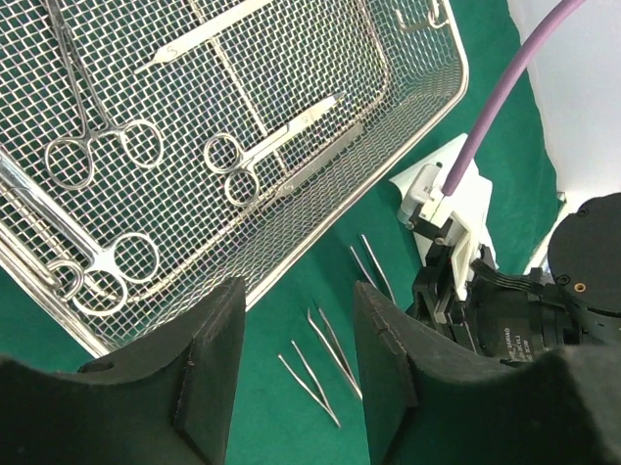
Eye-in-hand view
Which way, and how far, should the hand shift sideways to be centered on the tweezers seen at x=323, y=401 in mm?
right: 19 mm
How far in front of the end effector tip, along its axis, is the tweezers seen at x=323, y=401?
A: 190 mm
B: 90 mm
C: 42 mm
C
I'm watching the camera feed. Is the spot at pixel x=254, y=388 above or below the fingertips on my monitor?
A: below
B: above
A
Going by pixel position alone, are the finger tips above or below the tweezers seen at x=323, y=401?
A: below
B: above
B
